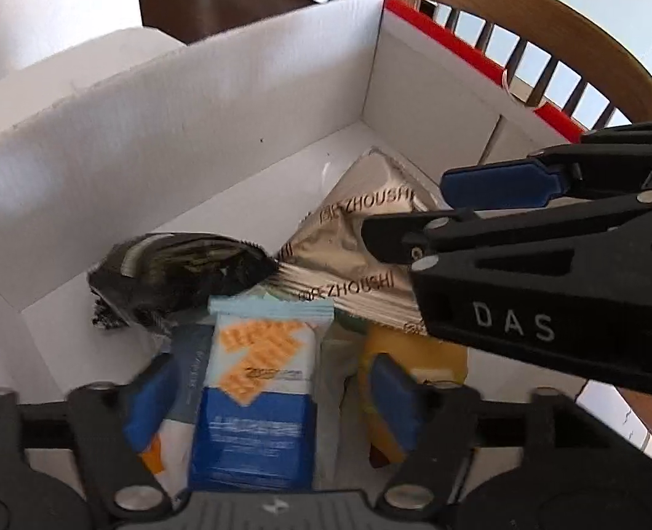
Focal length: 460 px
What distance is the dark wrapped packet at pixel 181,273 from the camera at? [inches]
6.8 in
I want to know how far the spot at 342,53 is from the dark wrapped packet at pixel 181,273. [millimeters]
174 mm
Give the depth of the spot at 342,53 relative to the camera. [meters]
0.261 m
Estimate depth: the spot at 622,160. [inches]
4.9 in
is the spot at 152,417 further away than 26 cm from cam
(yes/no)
no
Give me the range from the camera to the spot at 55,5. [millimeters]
801 mm
